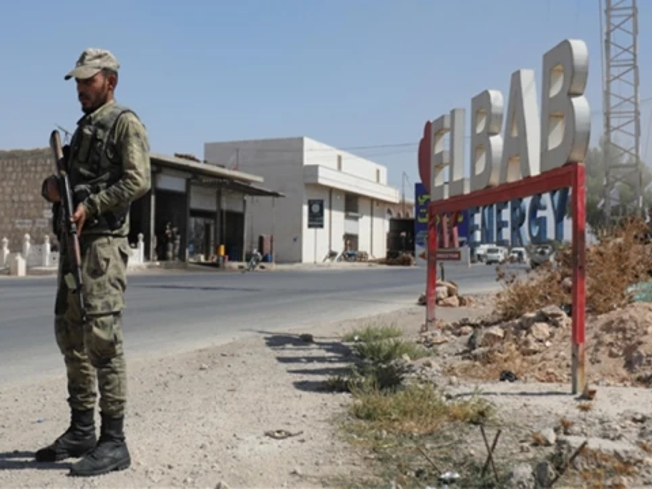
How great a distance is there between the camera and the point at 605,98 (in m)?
45.9

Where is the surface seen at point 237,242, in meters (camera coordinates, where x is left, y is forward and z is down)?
(5.34, 46.11, -0.12)

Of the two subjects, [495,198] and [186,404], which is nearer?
[186,404]

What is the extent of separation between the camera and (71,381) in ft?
12.4

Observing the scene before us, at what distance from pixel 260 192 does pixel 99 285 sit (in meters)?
37.6

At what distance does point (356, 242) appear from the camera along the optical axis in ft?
196

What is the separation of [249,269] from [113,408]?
3465 cm

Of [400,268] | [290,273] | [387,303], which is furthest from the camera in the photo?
[400,268]

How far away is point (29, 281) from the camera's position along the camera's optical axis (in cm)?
2217

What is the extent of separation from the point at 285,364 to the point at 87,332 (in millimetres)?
3542

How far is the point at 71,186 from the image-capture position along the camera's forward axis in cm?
370

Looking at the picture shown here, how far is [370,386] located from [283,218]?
152 ft

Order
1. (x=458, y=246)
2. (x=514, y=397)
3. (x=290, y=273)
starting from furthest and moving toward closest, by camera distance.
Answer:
(x=290, y=273)
(x=458, y=246)
(x=514, y=397)

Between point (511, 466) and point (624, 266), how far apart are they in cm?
526

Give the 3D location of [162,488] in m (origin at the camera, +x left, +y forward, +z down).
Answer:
(0.72, 3.37, 1.08)

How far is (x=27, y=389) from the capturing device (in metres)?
6.08

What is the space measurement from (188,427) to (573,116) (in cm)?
344

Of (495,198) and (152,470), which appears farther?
(495,198)

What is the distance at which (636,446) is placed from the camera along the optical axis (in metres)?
3.60

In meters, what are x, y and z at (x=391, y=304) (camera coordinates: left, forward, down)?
(-1.27, 15.22, 1.17)

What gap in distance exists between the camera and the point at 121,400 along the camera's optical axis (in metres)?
3.64

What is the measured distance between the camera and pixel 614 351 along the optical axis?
6470 mm

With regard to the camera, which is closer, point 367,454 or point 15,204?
point 367,454
